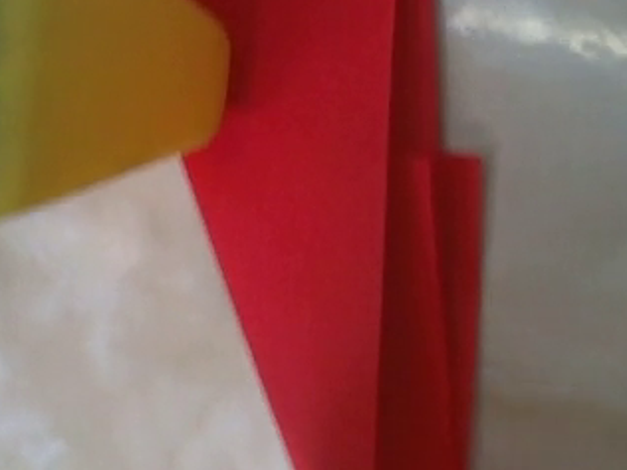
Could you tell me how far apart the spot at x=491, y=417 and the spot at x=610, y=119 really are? 3.8 cm
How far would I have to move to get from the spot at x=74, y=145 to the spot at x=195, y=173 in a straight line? 4.2 cm
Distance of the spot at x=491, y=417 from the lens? 9.8 cm
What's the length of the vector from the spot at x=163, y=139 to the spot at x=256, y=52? 2.4 cm
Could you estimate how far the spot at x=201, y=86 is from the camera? 9.5 cm
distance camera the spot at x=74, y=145 7.3 cm
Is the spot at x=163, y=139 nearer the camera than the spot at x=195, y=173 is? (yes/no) yes
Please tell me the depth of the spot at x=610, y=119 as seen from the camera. 8.5 cm
